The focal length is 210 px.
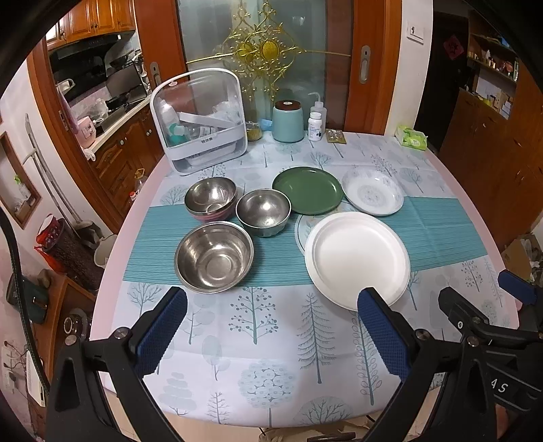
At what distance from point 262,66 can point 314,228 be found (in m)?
0.598

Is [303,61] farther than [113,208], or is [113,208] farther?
[113,208]

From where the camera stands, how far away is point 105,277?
0.385m

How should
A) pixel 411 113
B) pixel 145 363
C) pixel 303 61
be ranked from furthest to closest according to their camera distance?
pixel 411 113, pixel 303 61, pixel 145 363

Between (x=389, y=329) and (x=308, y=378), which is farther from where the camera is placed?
(x=308, y=378)

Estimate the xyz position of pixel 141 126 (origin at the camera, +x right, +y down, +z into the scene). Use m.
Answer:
(-1.145, -0.928, 1.433)

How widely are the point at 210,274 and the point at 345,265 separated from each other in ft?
0.863

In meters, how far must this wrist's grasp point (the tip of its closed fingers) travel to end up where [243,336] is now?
0.236

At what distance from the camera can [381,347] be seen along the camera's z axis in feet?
0.252

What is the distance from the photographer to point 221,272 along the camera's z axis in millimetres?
390

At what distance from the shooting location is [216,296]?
361 mm

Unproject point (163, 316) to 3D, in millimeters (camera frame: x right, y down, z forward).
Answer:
(-50, 40, 82)

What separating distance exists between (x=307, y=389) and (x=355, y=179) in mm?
512

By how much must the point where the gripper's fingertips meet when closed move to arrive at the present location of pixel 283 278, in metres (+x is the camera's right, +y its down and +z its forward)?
(0.024, 0.054, 0.249)

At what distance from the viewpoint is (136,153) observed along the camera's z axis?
1.403 metres

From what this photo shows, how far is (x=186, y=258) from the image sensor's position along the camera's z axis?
0.377m

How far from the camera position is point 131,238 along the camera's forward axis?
17.88 inches

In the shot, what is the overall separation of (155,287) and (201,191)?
0.235 metres

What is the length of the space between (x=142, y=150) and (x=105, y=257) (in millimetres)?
978

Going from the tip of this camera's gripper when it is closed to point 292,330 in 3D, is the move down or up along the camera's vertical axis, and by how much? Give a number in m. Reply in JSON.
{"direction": "down", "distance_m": 0.131}

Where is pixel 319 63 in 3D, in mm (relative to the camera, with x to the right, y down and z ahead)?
(178, -607, 567)

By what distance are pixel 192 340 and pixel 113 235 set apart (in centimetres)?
135.2

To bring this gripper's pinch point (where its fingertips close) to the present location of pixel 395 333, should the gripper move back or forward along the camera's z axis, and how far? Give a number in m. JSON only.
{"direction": "back", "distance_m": 0.062}

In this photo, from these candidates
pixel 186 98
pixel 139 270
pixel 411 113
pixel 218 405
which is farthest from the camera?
pixel 411 113

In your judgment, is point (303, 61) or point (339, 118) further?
point (339, 118)

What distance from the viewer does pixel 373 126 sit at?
0.719 metres

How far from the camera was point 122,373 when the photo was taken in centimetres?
4.4
